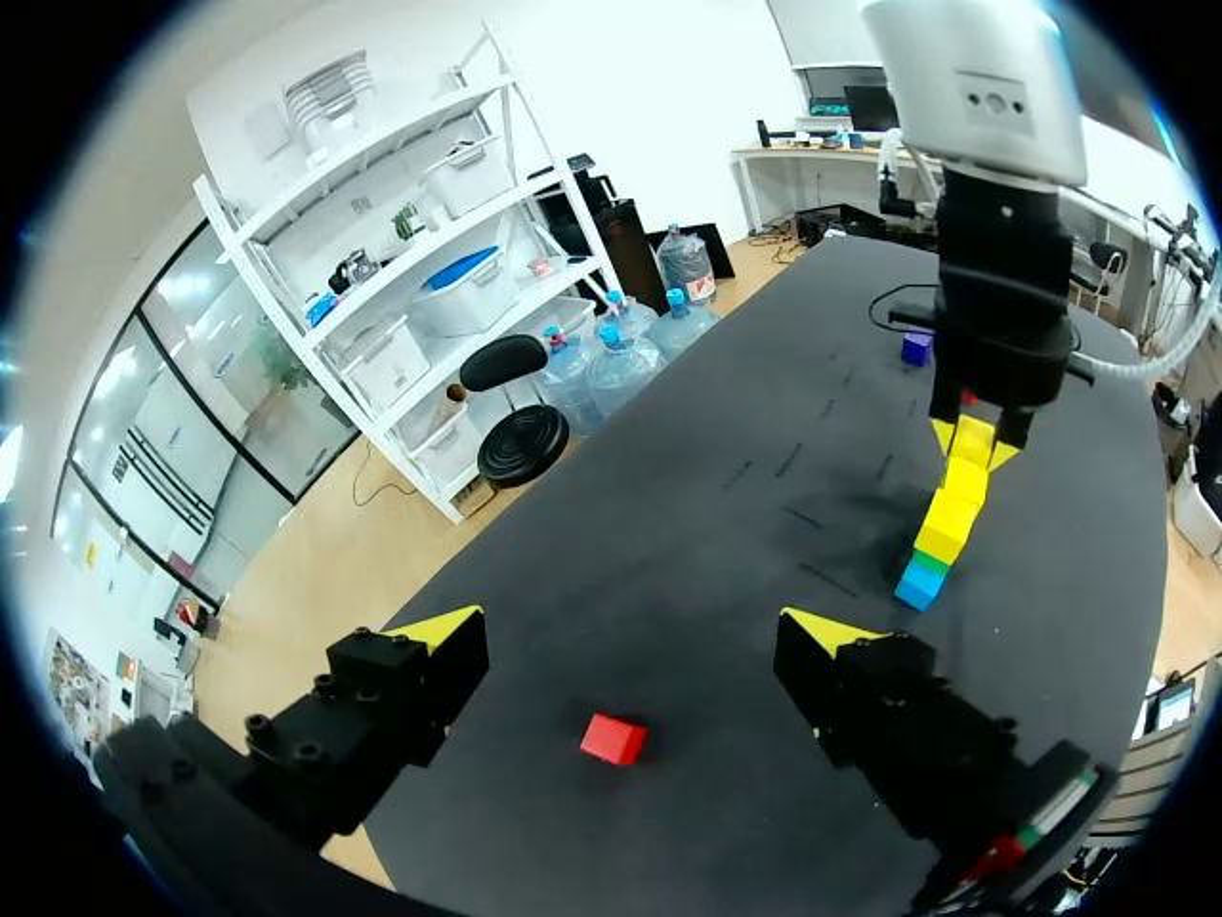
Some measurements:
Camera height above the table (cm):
29.6
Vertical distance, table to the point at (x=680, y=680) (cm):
0.0
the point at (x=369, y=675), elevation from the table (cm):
24.6
